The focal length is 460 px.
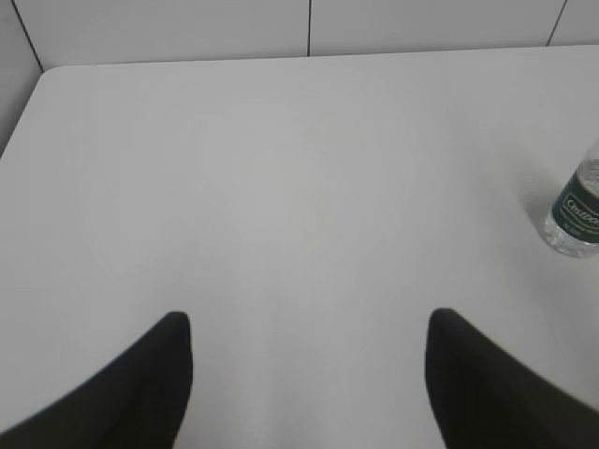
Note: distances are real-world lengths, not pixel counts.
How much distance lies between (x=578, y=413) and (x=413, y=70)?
2.197 feet

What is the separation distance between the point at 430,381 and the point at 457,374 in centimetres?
1.8

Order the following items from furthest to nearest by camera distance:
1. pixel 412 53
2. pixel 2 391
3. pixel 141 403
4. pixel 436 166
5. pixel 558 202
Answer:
pixel 412 53 > pixel 436 166 > pixel 558 202 > pixel 2 391 > pixel 141 403

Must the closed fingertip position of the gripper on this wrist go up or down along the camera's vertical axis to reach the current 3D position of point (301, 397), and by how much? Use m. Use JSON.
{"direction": "down", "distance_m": 0.110}

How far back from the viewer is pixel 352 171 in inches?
21.08

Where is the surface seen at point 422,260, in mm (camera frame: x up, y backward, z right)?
(-50, -447, 119)

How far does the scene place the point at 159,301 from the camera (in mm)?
418

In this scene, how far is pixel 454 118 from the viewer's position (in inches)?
23.81

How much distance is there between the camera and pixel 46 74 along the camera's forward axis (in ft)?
2.250

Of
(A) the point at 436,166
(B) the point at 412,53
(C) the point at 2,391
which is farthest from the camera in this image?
(B) the point at 412,53

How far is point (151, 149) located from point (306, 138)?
19.2 cm

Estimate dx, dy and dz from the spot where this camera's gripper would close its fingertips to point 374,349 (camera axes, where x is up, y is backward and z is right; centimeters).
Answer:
(-8.1, -26.4, 6.0)

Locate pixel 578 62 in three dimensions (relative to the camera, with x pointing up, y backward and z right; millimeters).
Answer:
(221, -698, 420)

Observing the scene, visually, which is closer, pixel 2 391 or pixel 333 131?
pixel 2 391

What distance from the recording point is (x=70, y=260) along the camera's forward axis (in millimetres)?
451

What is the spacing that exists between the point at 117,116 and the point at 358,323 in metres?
0.425

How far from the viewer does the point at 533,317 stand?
404 millimetres

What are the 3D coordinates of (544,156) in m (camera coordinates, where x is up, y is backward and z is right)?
(0.062, -0.552, 0.291)

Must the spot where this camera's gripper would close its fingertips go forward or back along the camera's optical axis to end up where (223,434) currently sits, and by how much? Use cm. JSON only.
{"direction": "forward", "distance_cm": 22.0}

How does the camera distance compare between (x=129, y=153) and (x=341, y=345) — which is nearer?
(x=341, y=345)

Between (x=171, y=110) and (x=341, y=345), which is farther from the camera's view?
(x=171, y=110)

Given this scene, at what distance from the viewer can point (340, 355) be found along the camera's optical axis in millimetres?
381

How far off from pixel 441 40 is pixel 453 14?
0.041 metres

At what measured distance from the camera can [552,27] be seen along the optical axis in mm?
714

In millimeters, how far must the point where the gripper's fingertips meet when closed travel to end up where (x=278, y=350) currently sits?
278

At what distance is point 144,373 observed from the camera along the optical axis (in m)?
0.089

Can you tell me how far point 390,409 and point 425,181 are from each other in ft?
0.855
